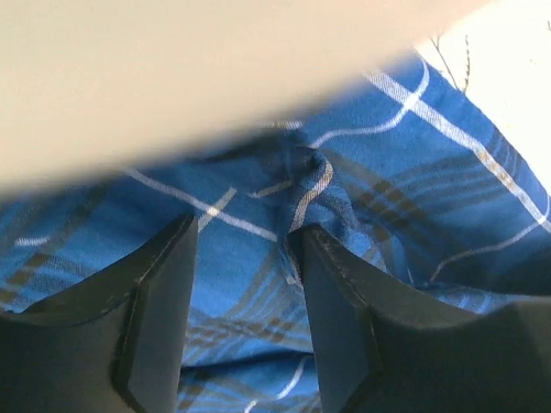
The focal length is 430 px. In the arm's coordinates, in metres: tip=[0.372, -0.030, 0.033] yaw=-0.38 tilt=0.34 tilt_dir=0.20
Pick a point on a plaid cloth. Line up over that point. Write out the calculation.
Plaid cloth: at (399, 166)
Where the gripper would land: (246, 223)
Gap right in the image: about 0.052 m
Gap up in the image: about 0.019 m
Image right, in the arm's axes = (cos(yaw), sin(yaw)) = (cos(-0.38), sin(-0.38)) = (0.929, -0.371)
Image up, in the arm's axes = (-sin(yaw), cos(yaw)) = (0.371, 0.929)
Move = gap right * image right + gap up * image up = 0.052 * (0.929, -0.371) + 0.019 * (0.371, 0.929) = (0.055, -0.002) m
Goal = tip + move = (0.372, -0.030) + (0.055, -0.002) = (0.427, -0.032) m
Distance to move = sqrt(0.055^2 + (-0.002)^2) = 0.055 m
Lined up before the move (within 0.02 m)? 0.055 >= 0.02, so no
